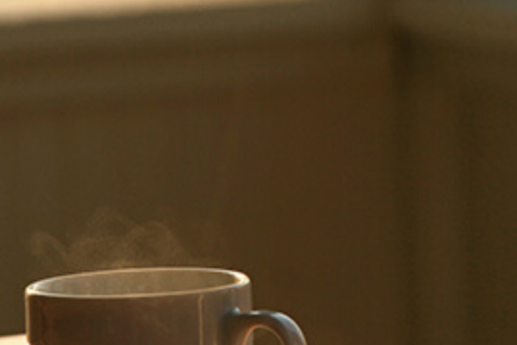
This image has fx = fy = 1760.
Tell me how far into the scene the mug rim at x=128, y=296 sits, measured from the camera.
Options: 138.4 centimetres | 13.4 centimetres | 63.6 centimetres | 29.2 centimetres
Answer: 63.6 centimetres
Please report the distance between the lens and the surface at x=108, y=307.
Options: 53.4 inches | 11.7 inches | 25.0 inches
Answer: 25.0 inches
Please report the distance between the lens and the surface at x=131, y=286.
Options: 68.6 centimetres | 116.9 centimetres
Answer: 68.6 centimetres
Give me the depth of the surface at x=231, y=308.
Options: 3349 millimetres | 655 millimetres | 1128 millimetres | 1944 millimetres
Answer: 655 millimetres
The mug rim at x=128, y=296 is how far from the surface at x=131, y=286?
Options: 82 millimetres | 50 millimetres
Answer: 50 millimetres
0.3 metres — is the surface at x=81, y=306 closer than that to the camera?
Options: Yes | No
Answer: No
